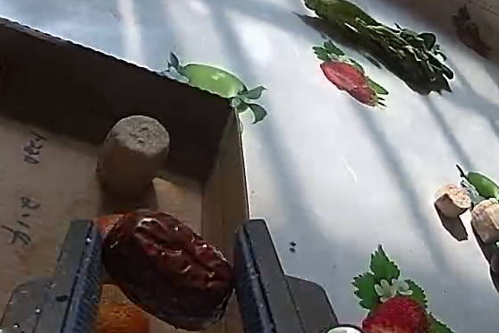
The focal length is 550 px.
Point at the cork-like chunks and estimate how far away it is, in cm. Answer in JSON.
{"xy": [485, 211], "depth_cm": 35.8}
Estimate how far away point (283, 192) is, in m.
0.324
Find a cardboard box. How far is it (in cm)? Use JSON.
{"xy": [232, 204], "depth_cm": 26.1}
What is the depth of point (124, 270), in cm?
12.0
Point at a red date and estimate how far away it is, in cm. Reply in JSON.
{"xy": [169, 269], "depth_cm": 11.8}
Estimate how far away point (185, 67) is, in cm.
39.1
